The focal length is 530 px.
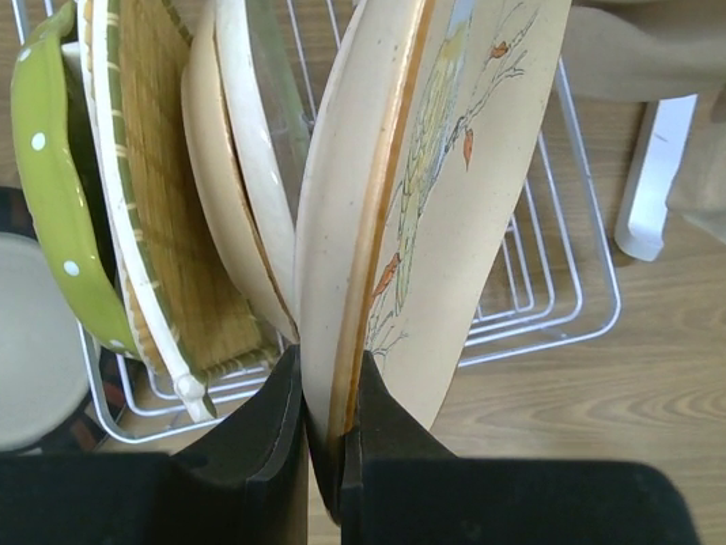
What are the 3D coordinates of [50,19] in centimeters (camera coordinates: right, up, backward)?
(-14.3, 11.6, -24.5)

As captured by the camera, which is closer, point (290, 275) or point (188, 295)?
point (290, 275)

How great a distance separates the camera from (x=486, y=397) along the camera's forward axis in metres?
0.421

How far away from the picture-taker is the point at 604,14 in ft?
1.091

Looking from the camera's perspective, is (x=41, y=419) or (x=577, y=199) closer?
(x=41, y=419)

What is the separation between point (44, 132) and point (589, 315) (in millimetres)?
393

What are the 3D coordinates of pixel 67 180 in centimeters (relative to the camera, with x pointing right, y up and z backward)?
(-11.7, 3.7, -21.0)

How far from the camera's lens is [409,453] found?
0.252ft

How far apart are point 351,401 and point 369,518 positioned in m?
0.068

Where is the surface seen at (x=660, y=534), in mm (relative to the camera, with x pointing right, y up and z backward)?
(17, -15, -31)

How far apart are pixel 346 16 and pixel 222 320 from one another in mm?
271

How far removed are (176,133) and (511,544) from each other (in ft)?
0.948

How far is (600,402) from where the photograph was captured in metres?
0.428

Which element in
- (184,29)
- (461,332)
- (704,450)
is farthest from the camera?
(704,450)

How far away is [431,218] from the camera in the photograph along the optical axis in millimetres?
183

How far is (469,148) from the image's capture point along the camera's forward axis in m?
0.196

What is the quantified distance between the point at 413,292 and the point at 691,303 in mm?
360

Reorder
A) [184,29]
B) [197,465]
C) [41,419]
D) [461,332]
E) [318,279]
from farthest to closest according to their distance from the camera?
[41,419]
[184,29]
[461,332]
[318,279]
[197,465]

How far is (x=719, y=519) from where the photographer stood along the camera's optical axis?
428mm

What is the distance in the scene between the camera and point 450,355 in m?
0.220

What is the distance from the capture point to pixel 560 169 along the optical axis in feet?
1.442

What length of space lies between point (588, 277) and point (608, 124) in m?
0.129
